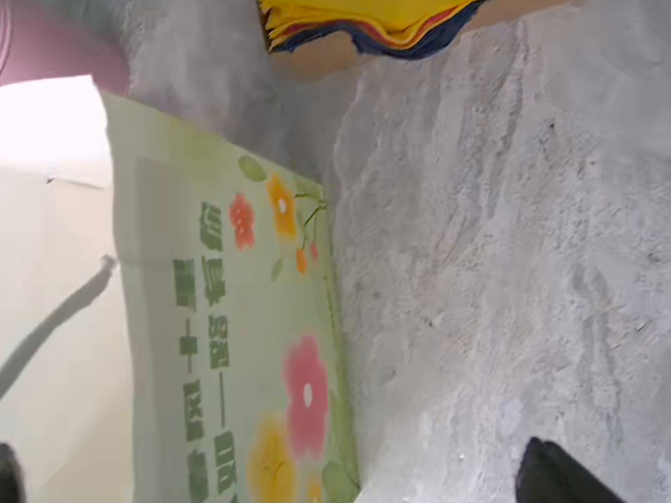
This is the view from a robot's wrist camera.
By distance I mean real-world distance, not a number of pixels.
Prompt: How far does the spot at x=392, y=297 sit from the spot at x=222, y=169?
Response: 18.9 centimetres

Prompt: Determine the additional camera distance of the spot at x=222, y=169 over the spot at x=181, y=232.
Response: 4.5 centimetres

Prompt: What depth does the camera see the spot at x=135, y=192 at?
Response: 18.1 centimetres

